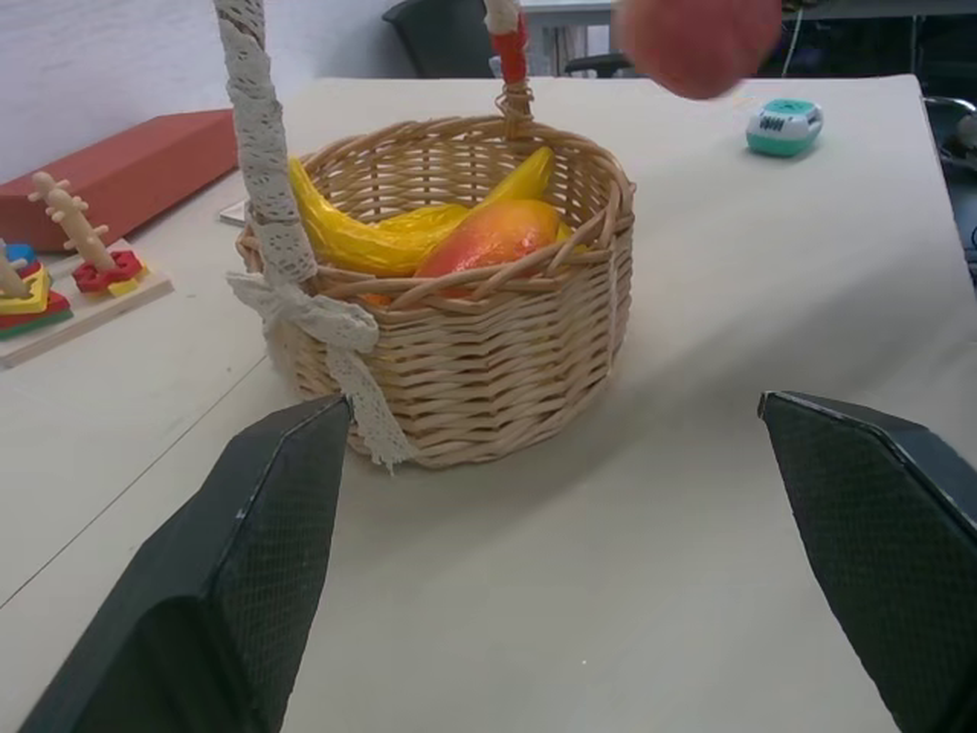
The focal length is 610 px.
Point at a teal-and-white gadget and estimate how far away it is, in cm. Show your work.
Pixel: (783, 125)
Endpoints: (747, 128), (822, 128)
Size in the image = 822 - 747 = 75 px
Physical size ≈ 6.0 cm
Depth = focal length * physical size / size in the image = 610 * 6.0 / 75 = 48.8 cm
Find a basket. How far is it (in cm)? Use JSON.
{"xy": [460, 306], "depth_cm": 21.7}
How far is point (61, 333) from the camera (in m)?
0.431
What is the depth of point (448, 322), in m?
0.222
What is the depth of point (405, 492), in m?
0.272
